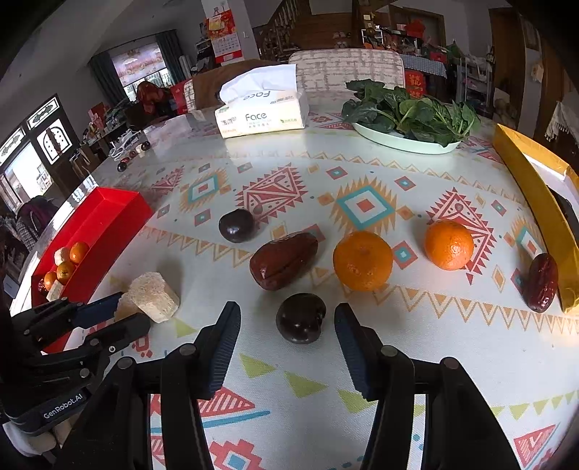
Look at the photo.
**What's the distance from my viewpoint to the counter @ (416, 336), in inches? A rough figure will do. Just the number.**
4

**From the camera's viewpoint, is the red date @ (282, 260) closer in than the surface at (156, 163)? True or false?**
true

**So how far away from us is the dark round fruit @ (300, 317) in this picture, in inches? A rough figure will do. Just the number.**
4

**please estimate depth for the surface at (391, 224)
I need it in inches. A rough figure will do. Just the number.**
6

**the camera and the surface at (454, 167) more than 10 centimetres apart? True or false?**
true

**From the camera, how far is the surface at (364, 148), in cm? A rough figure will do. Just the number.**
24

